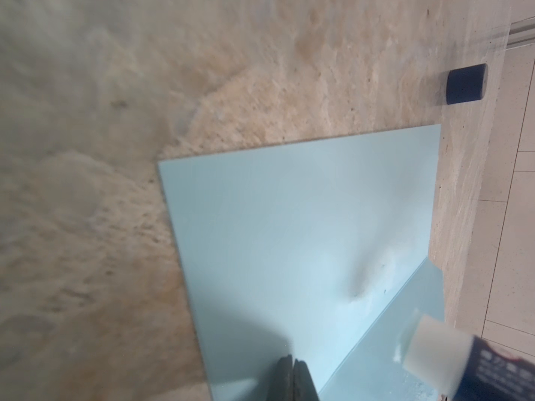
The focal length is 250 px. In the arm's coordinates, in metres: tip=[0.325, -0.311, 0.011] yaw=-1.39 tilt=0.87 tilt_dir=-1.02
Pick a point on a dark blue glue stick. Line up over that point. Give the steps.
Dark blue glue stick: pixel (493, 371)
Going straight down, the gripper lands at: (279, 367)
Gap right in the image: about 0.040 m
Gap up in the image: about 0.006 m
Image right, in the arm's axes = (cos(yaw), sin(yaw)) = (cos(-1.39), sin(-1.39)) = (0.180, -0.984)
Image up, in the arm's axes = (-sin(yaw), cos(yaw)) = (0.984, 0.180)
Move = gap right * image right + gap up * image up = 0.040 * (0.180, -0.984) + 0.006 * (0.984, 0.180) = (0.013, -0.038) m
Target = tip + move = (0.325, -0.311) + (0.013, -0.038) = (0.338, -0.349) m
Distance to move = sqrt(0.013^2 + (-0.038)^2) = 0.040 m
Lined up before the move (within 0.02 m)? 0.040 >= 0.02, so no
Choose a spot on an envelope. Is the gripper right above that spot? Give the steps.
Envelope: pixel (290, 219)
Going straight down, the gripper lands at: (279, 367)
Gap right in the image: about 0.003 m
Gap up in the image: about 0.052 m
Image right, in the arm's axes = (cos(yaw), sin(yaw)) = (cos(-1.39), sin(-1.39)) = (0.180, -0.984)
Image up, in the arm's axes = (-sin(yaw), cos(yaw)) = (0.984, 0.180)
Move = gap right * image right + gap up * image up = 0.003 * (0.180, -0.984) + 0.052 * (0.984, 0.180) = (0.052, 0.006) m
Target = tip + move = (0.325, -0.311) + (0.052, 0.006) = (0.377, -0.305) m
Distance to move = sqrt(0.052^2 + 0.006^2) = 0.052 m
Lined up (within 0.02 m)? 0.052 >= 0.02, so no
